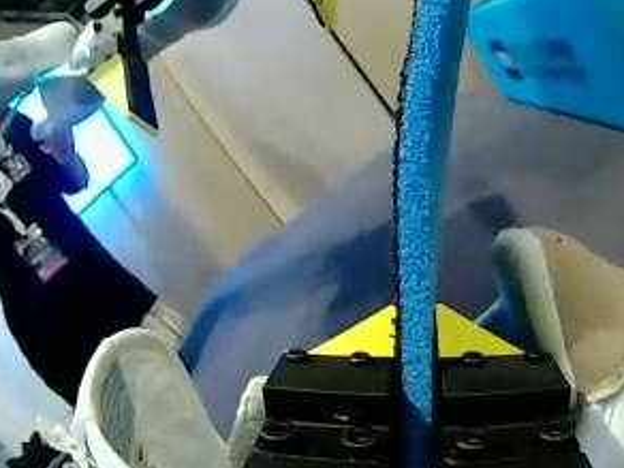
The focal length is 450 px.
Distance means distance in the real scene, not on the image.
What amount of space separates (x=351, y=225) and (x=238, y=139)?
1403 millimetres

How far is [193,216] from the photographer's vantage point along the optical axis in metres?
2.085

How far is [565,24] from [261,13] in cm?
144.9

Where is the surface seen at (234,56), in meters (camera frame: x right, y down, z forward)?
(-0.331, -0.677, 1.669)

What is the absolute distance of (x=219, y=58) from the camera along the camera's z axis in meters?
1.705

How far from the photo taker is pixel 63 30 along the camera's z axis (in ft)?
1.935

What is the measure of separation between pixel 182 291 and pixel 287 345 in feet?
6.119

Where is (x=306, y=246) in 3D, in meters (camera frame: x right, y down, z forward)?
(-0.008, 0.019, 0.682)

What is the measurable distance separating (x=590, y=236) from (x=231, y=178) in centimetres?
188.9

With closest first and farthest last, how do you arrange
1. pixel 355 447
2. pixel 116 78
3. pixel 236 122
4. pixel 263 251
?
pixel 355 447, pixel 116 78, pixel 263 251, pixel 236 122

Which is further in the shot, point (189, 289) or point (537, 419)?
point (189, 289)

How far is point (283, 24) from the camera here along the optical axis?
150.6cm

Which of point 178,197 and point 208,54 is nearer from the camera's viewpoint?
point 208,54

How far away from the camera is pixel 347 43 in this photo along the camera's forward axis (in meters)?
1.467

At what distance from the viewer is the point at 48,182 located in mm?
966

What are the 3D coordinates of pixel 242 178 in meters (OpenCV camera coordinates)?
(-0.321, -0.243, 2.043)

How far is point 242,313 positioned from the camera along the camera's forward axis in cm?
63.8

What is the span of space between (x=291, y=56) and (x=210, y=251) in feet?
3.326

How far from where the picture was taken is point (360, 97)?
5.072 feet

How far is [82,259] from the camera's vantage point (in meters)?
0.987

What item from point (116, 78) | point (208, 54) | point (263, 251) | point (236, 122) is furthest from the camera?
point (236, 122)

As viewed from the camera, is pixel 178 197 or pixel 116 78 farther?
pixel 178 197

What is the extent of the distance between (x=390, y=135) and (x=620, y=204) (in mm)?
1374
